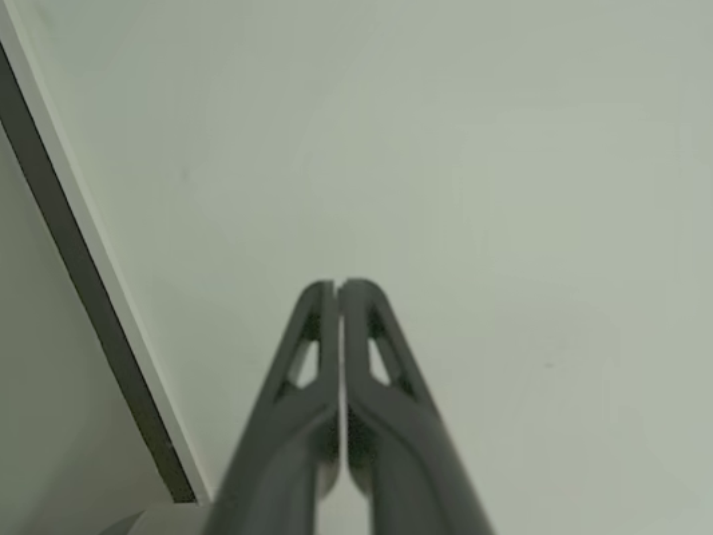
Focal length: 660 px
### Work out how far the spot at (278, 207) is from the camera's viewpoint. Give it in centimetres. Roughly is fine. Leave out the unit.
78

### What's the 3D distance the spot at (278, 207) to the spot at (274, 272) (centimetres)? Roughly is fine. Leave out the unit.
9

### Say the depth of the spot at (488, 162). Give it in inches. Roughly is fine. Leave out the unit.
29

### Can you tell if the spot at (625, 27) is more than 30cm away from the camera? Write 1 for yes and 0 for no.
1

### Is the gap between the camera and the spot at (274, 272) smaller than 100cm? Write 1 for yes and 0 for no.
1

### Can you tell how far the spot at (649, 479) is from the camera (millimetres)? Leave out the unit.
965

